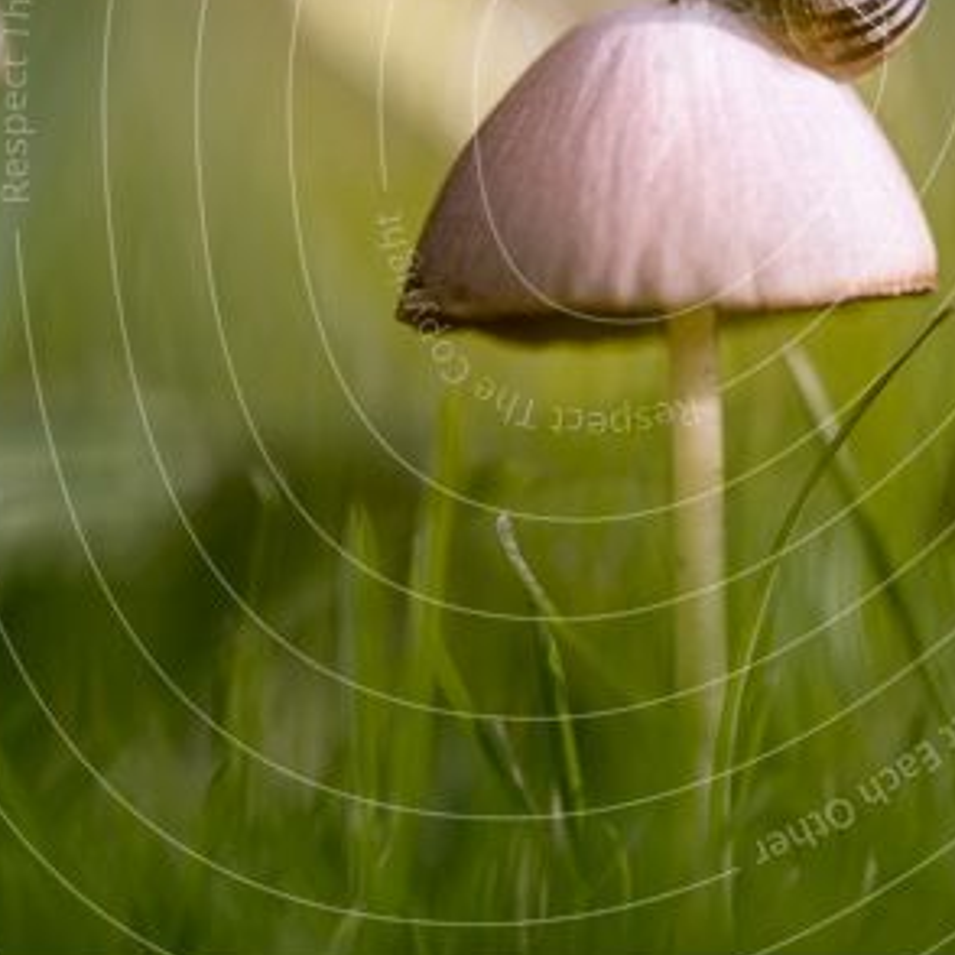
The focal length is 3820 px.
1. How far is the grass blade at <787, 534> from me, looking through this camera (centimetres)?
Somewhere near 22 centimetres.
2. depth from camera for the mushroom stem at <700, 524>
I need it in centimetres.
About 20 centimetres from the camera.
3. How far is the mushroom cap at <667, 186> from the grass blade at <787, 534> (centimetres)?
Around 3 centimetres, point to point.
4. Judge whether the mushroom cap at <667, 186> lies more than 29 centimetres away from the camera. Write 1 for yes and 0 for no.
0
